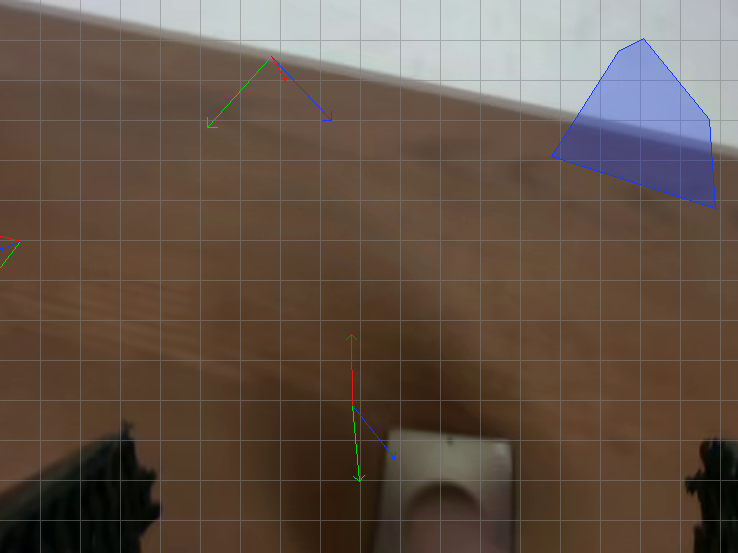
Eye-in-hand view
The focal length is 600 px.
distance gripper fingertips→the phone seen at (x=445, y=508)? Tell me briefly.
I estimate 259 millimetres.
